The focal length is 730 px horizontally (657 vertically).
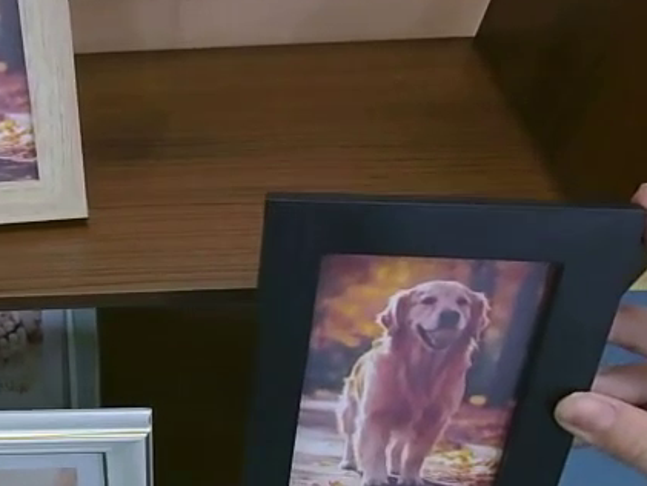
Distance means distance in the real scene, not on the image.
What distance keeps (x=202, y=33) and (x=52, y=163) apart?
0.174 meters

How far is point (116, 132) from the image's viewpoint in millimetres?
384

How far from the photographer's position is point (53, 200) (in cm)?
31.4

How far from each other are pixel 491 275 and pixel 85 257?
16.6cm

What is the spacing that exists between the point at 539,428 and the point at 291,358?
94mm

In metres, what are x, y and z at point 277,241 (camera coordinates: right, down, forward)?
(-0.016, -0.001, 0.260)

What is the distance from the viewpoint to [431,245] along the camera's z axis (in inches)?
10.66

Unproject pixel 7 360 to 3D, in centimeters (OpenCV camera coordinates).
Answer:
(-23.0, 9.4, 50.3)

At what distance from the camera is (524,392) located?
291 mm

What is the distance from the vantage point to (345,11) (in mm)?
475

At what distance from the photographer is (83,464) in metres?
0.390

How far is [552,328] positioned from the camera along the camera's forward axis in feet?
0.923

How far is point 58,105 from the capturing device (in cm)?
30.5

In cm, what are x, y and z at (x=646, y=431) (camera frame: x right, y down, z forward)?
(10.5, 7.2, 28.0)

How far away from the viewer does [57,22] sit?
295 millimetres
